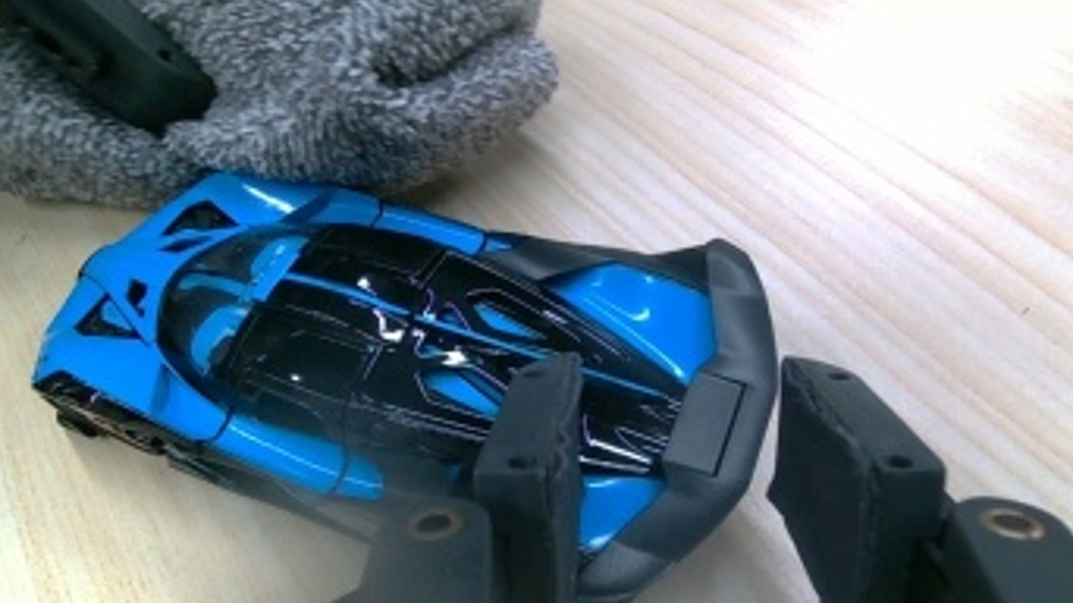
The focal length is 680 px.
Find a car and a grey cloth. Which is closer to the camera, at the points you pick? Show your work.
Car: at (290, 337), depth ~ 10.3 cm
Grey cloth: at (374, 86), depth ~ 14.3 cm
Comparison: 10.3 < 14.3
Answer: car
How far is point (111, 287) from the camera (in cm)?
12.4
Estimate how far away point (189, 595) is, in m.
0.13
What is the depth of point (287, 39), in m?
0.15
